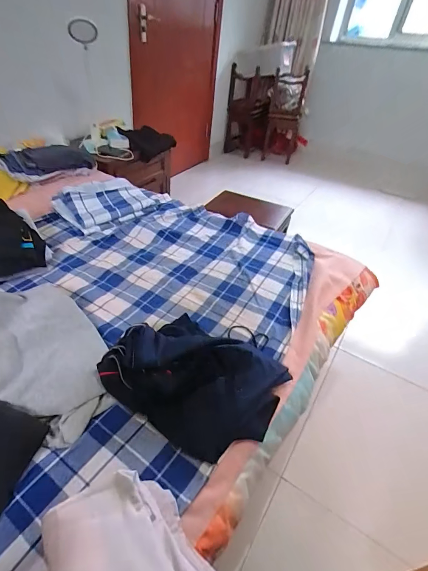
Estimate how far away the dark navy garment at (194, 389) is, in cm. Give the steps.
Edges: (127, 329), (264, 438)
Actual span: about 32.6 cm
Span in pixels = sqrt((264 - 127)^2 + (438 - 329)^2) = 175 px
Focal length: about 320 px
Distance from the camera = focal length * actual span / span in pixels = 320 * 32.6 / 175 = 59.6 cm
